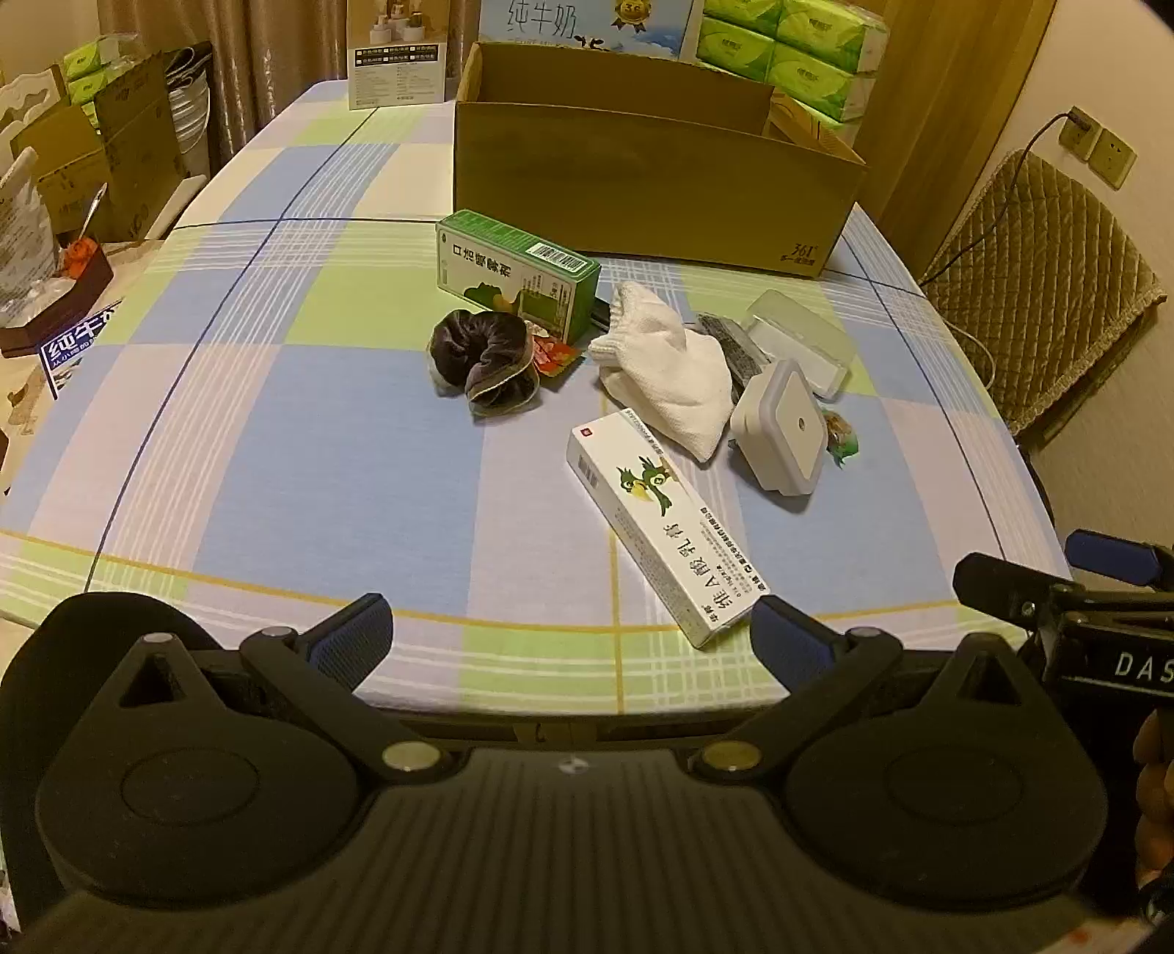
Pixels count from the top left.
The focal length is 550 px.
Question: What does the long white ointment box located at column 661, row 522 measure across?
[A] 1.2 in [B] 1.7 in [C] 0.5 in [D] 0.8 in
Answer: B

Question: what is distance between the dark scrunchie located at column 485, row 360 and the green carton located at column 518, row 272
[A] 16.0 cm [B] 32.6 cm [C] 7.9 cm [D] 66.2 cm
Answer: C

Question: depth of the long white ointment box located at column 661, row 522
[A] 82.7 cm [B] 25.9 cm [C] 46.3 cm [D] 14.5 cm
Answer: B

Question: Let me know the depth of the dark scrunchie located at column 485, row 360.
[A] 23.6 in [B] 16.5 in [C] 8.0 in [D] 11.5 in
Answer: D

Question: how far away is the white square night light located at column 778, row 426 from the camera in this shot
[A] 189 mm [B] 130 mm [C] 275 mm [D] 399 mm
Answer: C

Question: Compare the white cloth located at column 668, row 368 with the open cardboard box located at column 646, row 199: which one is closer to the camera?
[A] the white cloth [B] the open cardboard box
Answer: A

